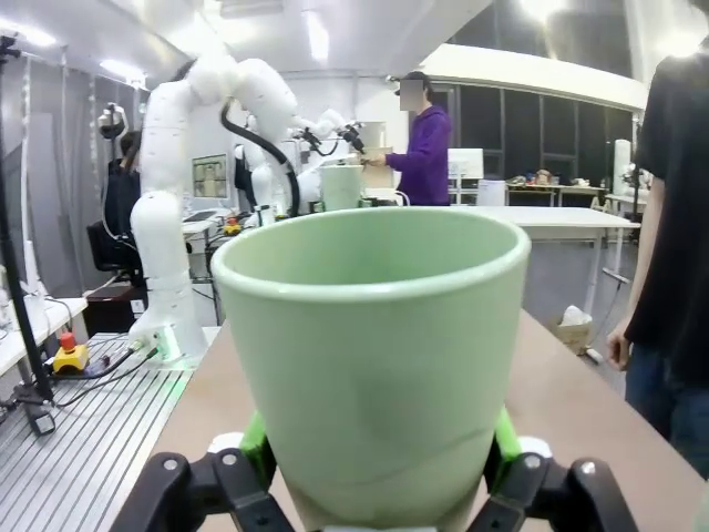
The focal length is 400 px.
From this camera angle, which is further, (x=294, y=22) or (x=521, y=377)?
(x=294, y=22)

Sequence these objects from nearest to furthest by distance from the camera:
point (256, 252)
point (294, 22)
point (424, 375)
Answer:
point (424, 375), point (256, 252), point (294, 22)

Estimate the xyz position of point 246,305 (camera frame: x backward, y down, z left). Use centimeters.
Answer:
(-6.9, 0.4, 1.9)

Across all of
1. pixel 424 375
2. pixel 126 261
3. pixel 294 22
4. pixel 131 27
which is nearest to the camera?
pixel 424 375

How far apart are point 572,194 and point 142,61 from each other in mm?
6511

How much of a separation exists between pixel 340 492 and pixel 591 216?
91.83 inches

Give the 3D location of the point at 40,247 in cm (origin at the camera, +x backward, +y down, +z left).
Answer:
(-298.4, -32.6, 303.7)

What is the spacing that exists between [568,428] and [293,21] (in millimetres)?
4111

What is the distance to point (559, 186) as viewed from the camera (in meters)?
5.735

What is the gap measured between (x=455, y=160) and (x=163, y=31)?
150.85 inches

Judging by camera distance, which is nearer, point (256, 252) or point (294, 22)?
point (256, 252)

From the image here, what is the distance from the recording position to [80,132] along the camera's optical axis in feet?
11.325

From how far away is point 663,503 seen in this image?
261 millimetres

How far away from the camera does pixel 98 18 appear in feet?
7.990

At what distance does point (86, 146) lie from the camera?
362.6 cm

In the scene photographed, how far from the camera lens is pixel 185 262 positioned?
2.850 ft

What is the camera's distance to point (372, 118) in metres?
5.598

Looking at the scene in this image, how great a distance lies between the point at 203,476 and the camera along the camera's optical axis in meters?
0.087

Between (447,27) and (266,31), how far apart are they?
1.885 metres

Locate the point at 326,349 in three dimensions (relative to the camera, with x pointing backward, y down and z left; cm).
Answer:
(-6.5, 1.1, 0.5)

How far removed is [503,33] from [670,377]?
610.1 cm

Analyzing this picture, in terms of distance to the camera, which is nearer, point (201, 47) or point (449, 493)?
point (449, 493)

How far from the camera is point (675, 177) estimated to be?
50.7 centimetres
